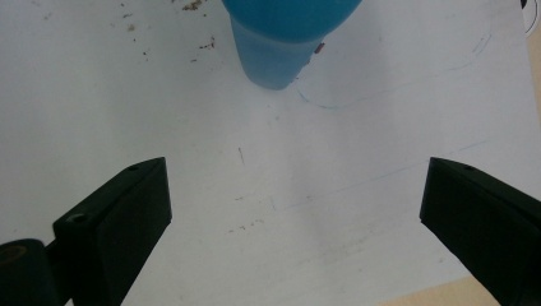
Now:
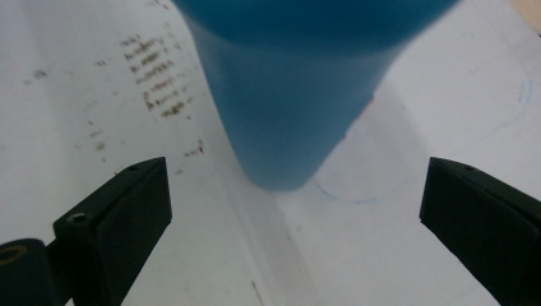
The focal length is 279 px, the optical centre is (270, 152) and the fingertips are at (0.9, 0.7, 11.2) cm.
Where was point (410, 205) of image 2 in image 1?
[368, 121]
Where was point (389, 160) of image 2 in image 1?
[357, 80]
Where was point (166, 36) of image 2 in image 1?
out of view
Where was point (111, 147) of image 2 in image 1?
[140, 30]
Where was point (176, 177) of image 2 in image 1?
[191, 64]
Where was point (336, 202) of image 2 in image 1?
[308, 104]
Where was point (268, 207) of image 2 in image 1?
[257, 99]
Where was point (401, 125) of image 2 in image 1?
[374, 53]
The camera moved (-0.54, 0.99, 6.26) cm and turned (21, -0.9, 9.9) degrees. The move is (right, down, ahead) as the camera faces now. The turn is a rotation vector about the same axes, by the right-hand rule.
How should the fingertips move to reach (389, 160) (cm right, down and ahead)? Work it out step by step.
Same point in image 1: (357, 80)
Lens distortion: small
With the camera's turn undone = (357, 80) rotated by (-21, 0.9, -9.9) degrees = (354, 170)
Shift in x = 354 - 389 = -35 px
Pixels from centre = 354 - 270 = 84 px
Depth = (focal length * move right - pixels from centre * move ahead) / shift = (279 * (-0.54) - 84 * 6.26) / (-35) = (-150.66 - 525.84) / (-35) = -676.5 / (-35) = 19.3 cm
Right of the camera = (x - centre x) * depth / focal length = (389 - 270) * 19.3 / 279 = 8.2 cm
Down from the camera = (y - centre y) * depth / focal length = (160 - 152) * 19.3 / 279 = 0.6 cm
Offset = (right, down, depth) - fingertips = (8.2, 0.6, 19.3) - (0.9, 0.7, 11.2) = (7.3, -0.1, 8.1) cm
Would the fingertips close on that exact spot? no
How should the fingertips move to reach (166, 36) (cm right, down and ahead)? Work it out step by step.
Same point in image 1: out of view, so can't triangulate
Depth by eye: about 20.6 cm
Right of the camera = (x - centre x) * depth / focal length = (166 - 270) * 20.6 / 279 = -7.7 cm
Down from the camera = (y - centre y) * depth / focal length = (36 - 152) * 20.6 / 279 = -8.6 cm
Offset = (right, down, depth) - fingertips = (-7.7, -8.6, 20.6) - (0.9, 0.7, 11.2) = (-8.6, -9.3, 9.4) cm
Would the fingertips close on that exact spot? no
